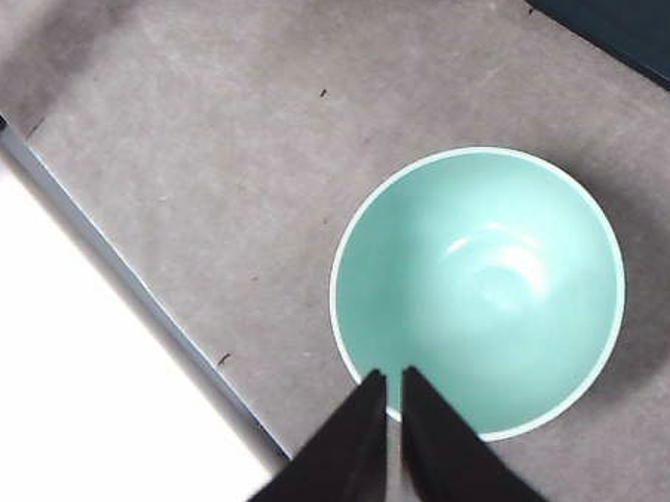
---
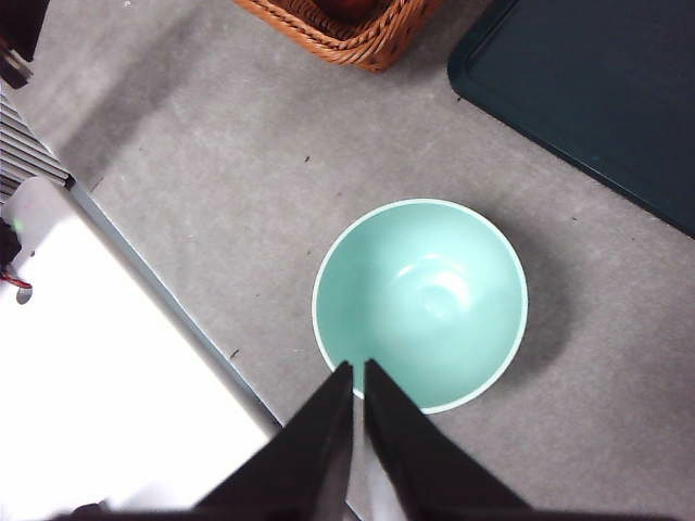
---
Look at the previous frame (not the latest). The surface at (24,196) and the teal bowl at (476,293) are 12.1 inches apart.
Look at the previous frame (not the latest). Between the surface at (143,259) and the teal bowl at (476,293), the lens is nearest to the teal bowl at (476,293).
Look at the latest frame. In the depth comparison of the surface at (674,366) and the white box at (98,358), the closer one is the surface at (674,366).
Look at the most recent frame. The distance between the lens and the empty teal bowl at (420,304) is 12.4 inches.
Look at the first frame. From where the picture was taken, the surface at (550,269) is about 11.6 inches away.
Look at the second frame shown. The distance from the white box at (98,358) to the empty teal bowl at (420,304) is 10.6 inches.
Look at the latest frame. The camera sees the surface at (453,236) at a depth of 11.4 inches.
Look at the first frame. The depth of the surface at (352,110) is 14.6 inches.
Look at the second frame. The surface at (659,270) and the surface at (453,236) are 4.7 inches apart.
